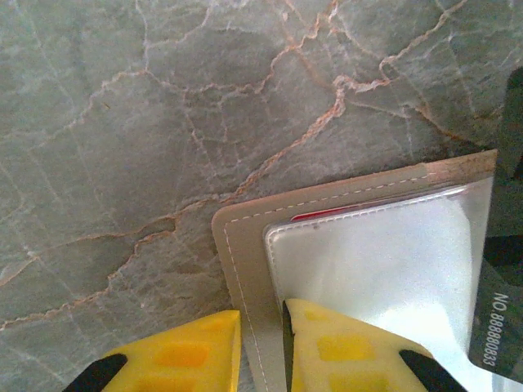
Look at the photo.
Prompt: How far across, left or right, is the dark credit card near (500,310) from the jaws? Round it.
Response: Right: 7 centimeters.

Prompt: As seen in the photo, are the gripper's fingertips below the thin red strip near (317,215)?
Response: Yep.

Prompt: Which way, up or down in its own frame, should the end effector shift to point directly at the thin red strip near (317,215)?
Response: Up.

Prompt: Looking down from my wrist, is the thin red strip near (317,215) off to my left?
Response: Nope.

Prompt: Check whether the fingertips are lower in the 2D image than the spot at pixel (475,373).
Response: Nope.

